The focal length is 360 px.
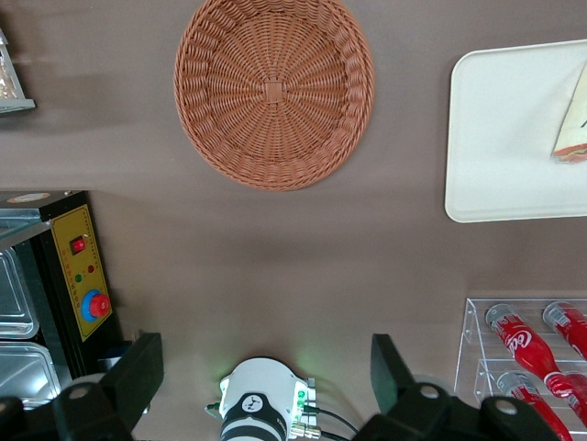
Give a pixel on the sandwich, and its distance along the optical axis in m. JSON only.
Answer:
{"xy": [572, 130], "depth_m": 0.523}

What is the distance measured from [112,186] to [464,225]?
2.056ft

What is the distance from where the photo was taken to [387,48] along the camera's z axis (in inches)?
20.81

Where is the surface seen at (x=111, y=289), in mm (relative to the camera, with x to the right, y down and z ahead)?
(-373, 130, 715)

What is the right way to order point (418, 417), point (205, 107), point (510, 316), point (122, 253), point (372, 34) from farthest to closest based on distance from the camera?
point (122, 253), point (510, 316), point (205, 107), point (372, 34), point (418, 417)

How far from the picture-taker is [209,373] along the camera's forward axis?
2.520 feet

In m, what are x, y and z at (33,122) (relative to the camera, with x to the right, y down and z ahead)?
(-0.454, -0.177, 0.612)

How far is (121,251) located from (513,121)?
71.8 centimetres

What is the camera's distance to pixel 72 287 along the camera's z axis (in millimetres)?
600

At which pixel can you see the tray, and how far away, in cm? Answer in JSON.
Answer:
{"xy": [504, 139], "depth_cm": 55.7}

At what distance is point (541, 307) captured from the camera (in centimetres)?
64.8

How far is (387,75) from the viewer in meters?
0.541

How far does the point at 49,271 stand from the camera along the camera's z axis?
559mm

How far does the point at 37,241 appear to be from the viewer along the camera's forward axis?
539 mm

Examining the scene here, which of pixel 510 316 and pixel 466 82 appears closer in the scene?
pixel 466 82

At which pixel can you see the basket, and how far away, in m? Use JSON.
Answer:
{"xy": [274, 91], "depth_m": 0.551}

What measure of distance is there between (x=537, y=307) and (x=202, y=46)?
0.726 meters

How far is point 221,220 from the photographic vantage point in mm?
644

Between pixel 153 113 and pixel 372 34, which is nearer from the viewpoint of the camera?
pixel 372 34

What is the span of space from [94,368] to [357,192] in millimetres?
586
